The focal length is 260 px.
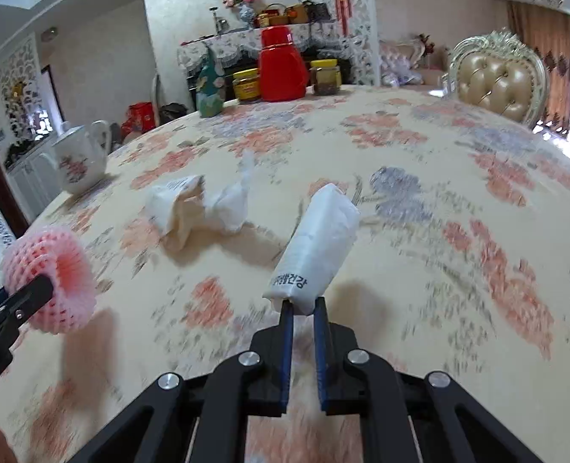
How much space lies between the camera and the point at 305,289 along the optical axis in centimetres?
11.1

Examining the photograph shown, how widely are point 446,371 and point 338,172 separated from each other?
250mm

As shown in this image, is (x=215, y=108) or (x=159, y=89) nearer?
(x=215, y=108)

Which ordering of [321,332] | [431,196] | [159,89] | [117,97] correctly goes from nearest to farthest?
[321,332]
[431,196]
[159,89]
[117,97]

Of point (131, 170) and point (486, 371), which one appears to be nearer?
point (486, 371)

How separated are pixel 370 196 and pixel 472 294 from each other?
14.6cm

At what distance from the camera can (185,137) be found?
0.567 meters

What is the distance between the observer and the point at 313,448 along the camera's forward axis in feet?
0.324

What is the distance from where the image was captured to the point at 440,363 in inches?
4.69

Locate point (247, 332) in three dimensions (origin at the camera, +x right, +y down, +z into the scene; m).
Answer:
(-0.026, 0.066, 0.163)

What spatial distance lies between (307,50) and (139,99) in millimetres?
2278

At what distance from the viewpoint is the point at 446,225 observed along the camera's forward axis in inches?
8.19

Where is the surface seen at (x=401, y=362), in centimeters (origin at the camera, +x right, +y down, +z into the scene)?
(6.7, 7.6, 12.7)

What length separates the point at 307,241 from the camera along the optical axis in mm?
124

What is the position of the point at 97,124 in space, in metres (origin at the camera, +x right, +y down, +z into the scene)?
(-0.416, -0.237, 0.430)

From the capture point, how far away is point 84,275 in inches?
6.16

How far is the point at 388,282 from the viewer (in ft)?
0.572

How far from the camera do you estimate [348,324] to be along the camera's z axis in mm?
156

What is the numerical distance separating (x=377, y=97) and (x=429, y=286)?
647 mm

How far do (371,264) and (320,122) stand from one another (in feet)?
1.249

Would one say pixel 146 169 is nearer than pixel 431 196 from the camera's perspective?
No

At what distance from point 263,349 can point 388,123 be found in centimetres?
48.3

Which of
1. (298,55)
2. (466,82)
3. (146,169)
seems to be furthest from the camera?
(466,82)
